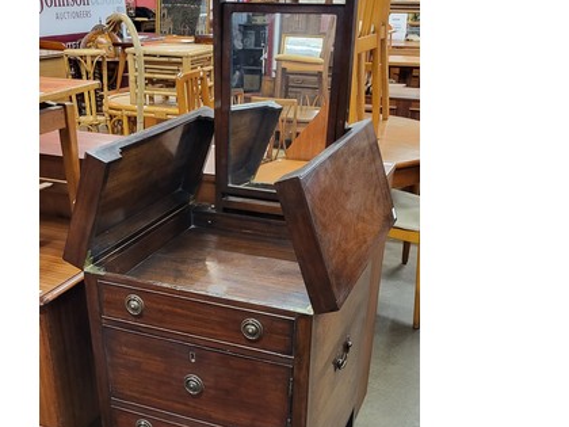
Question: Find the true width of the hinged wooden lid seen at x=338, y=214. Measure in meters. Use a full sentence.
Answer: The estimated width of the hinged wooden lid seen at x=338, y=214 is 0.22 m.

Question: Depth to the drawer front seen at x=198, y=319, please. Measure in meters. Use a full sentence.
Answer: Relative to the camera, the drawer front seen at x=198, y=319 sits at a depth of 1.93 m.

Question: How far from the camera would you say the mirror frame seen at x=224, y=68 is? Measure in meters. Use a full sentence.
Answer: The mirror frame seen at x=224, y=68 sits 2.08 m from the camera.

